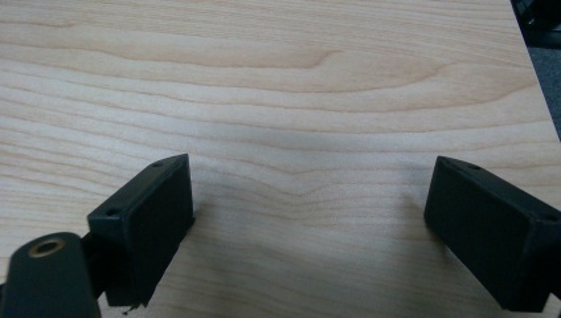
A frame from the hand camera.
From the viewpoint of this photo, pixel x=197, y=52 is 138 millimetres away.
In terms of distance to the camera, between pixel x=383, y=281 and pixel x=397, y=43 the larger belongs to pixel x=397, y=43.
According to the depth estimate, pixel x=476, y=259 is 70 millimetres from the camera.
